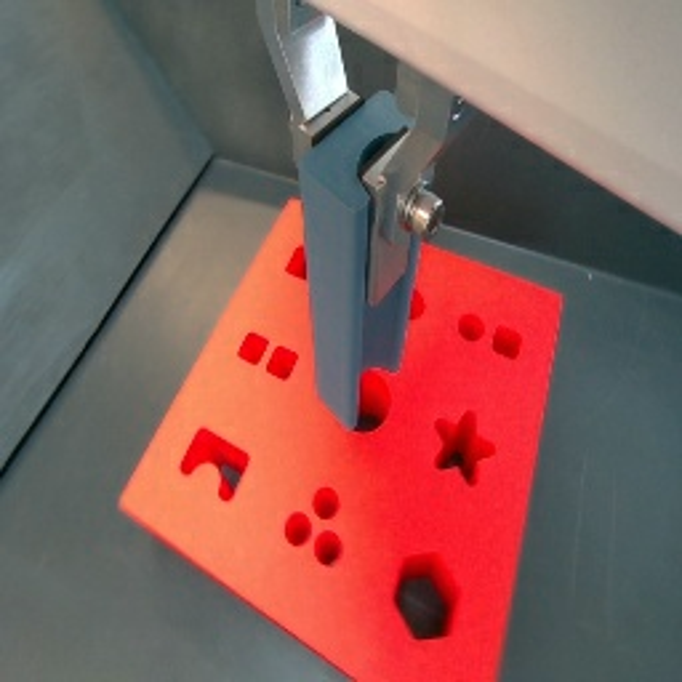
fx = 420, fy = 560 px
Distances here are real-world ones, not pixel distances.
**Question:** How much is the distance from the point at [257, 384] to the point at [435, 382]?
**Answer:** 12.1 cm.

**Question:** How far back from the lens is the point at [294, 265]?
**Answer:** 34.1 cm.

**Question:** Estimate depth: the point at [257, 384].
**Answer:** 28.8 cm.

**Question:** which one closer to camera, the point at [179, 656] or the point at [147, 339]?
**Answer:** The point at [179, 656].

**Question:** How far away from the viewer does the point at [435, 382] sit?
**Answer:** 27.7 cm.

